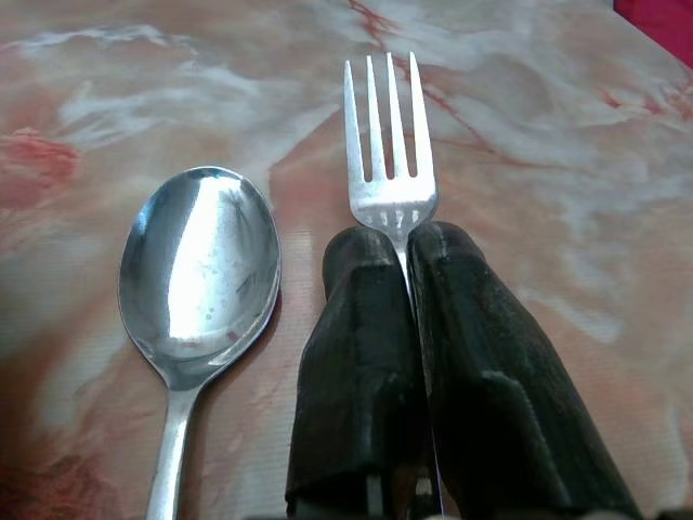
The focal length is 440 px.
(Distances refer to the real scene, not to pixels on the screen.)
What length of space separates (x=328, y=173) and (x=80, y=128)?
0.09 metres

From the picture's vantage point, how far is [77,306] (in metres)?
0.11

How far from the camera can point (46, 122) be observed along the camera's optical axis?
15.8 centimetres

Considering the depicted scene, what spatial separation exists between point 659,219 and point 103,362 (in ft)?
0.61

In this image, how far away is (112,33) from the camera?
0.687 feet

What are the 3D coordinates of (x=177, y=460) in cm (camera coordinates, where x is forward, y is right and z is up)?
(8.3, -3.3, -4.0)

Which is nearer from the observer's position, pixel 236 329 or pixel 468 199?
pixel 236 329

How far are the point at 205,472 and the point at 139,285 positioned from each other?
0.05 metres

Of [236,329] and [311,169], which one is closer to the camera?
[236,329]

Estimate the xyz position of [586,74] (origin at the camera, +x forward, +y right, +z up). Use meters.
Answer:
(0.236, 0.134, 0.099)

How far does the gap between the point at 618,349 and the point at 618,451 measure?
0.03 metres

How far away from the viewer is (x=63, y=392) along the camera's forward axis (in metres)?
0.10

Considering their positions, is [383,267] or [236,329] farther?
[236,329]

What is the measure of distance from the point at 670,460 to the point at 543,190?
0.10 meters

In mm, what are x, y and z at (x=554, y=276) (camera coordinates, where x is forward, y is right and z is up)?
(132, 65, -7)

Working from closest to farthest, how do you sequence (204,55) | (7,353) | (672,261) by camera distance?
1. (7,353)
2. (672,261)
3. (204,55)

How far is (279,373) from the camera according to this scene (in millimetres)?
98

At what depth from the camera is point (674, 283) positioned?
0.14 meters

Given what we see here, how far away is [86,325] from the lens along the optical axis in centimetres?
10.7

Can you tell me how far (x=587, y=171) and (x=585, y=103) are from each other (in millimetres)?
62

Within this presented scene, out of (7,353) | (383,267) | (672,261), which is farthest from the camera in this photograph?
(672,261)

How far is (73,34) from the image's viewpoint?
8.06 inches

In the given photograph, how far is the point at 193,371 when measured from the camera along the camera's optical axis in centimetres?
10.0
